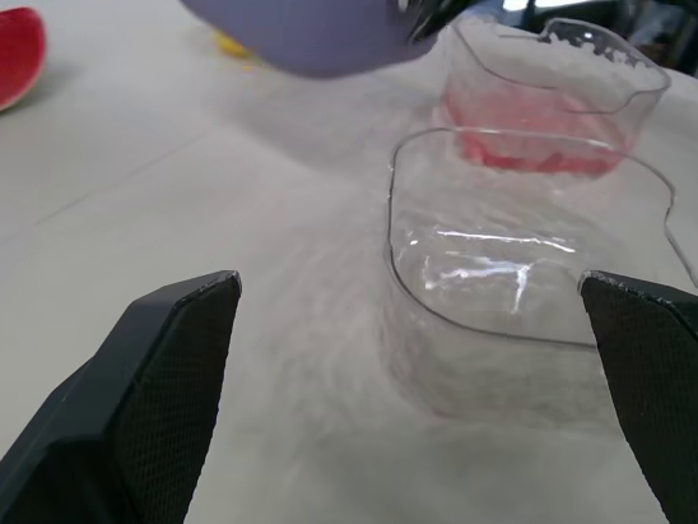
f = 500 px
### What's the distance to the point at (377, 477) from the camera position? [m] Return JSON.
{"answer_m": 0.209}

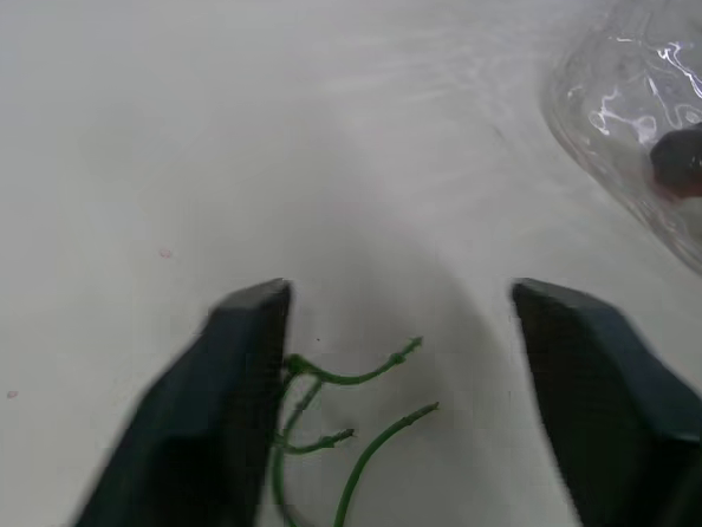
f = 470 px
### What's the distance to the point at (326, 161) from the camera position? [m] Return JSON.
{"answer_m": 0.154}

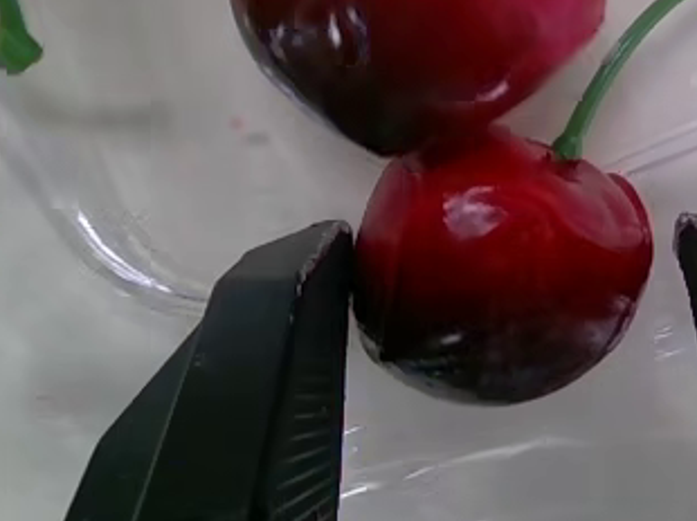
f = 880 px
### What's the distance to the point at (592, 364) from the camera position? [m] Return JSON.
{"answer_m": 0.093}

